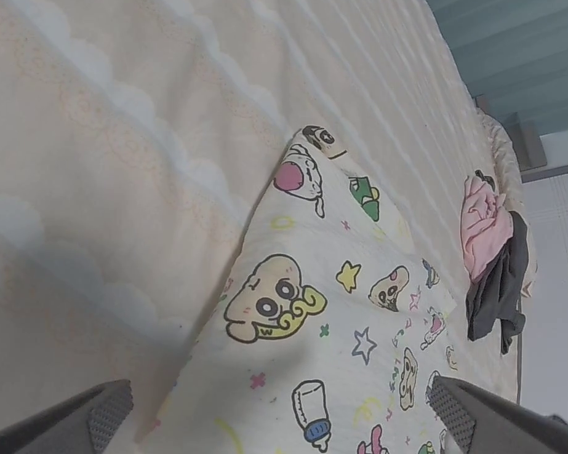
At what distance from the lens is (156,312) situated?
129 millimetres

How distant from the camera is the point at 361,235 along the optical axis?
0.687 ft

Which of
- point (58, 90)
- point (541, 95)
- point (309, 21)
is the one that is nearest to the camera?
point (58, 90)

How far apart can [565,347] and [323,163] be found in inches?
51.51

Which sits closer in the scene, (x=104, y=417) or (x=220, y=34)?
(x=104, y=417)

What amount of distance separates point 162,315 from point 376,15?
0.52 m

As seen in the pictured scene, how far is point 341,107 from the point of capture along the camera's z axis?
28.2 centimetres

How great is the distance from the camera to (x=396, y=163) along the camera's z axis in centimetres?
35.5

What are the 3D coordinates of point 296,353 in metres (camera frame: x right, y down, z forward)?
(0.006, 0.058, 0.140)

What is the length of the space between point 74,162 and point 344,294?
0.493 ft

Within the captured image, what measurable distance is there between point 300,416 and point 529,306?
1.37m

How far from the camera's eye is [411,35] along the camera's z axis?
0.59 m

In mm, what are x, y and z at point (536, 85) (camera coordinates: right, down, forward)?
(1295, -727, 1288)

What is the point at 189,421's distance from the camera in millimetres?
108

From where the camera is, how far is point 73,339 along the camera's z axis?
101 mm

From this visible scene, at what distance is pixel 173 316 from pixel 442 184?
49.5 cm

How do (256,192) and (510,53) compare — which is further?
(510,53)

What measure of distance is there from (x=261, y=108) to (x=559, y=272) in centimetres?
143.9

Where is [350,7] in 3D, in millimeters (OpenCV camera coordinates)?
(88, -288, 364)

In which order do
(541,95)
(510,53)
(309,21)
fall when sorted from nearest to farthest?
1. (309,21)
2. (510,53)
3. (541,95)

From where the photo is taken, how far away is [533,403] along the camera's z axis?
0.86 m

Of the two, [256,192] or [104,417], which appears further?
[256,192]

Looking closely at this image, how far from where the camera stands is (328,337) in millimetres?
154
